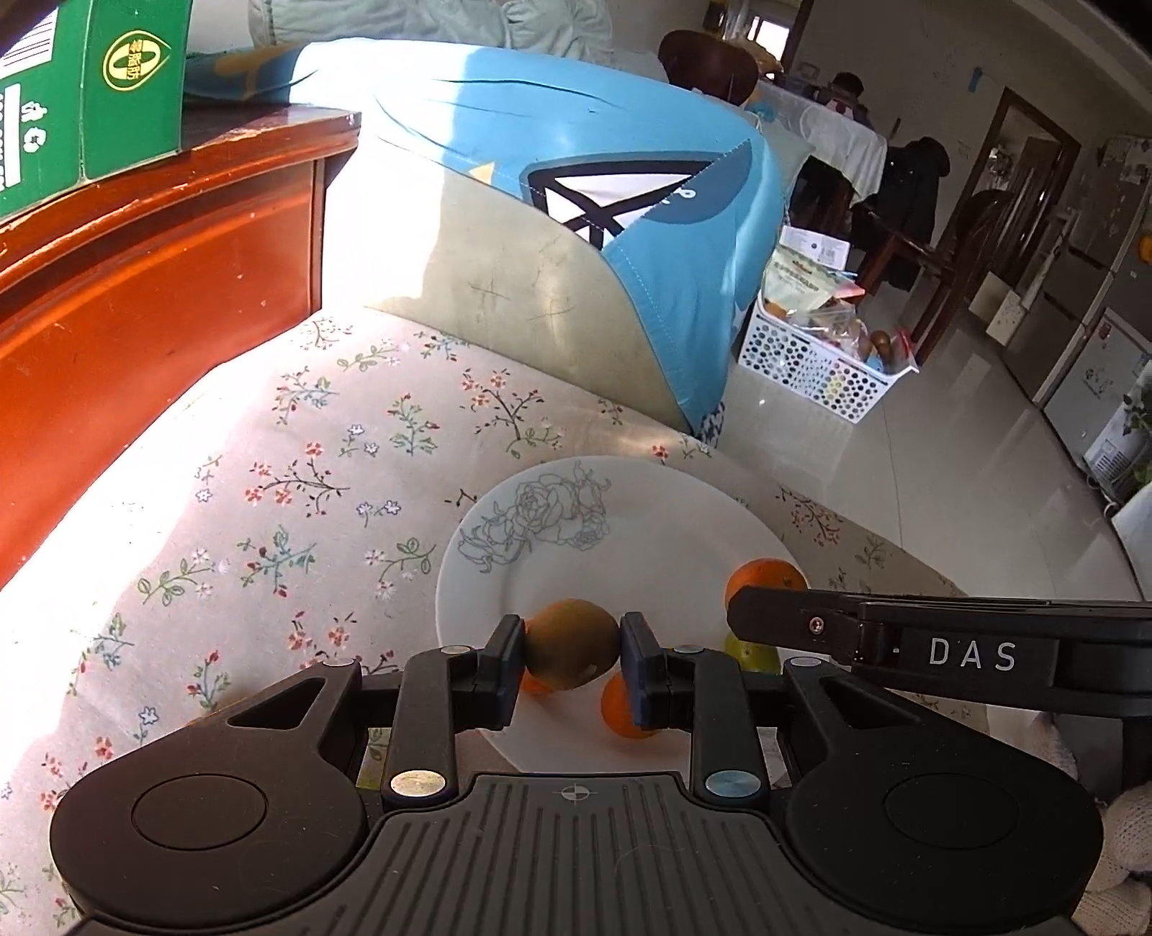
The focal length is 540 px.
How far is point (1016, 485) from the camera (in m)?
1.37
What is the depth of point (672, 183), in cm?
26.7
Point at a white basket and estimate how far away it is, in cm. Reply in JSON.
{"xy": [782, 352], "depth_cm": 113.7}
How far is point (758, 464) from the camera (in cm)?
99.8
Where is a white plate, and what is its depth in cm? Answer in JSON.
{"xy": [621, 534], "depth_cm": 29.4}
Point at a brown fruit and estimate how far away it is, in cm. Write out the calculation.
Pixel: (574, 638)
Opposite edges: (572, 599), (572, 688)
Size in the image = 688 − 599 = 89 px
Physical size ≈ 2.5 cm
Distance from the camera = focal length × physical size ÷ size in the image = 540 × 2.5 ÷ 89 = 15.2 cm
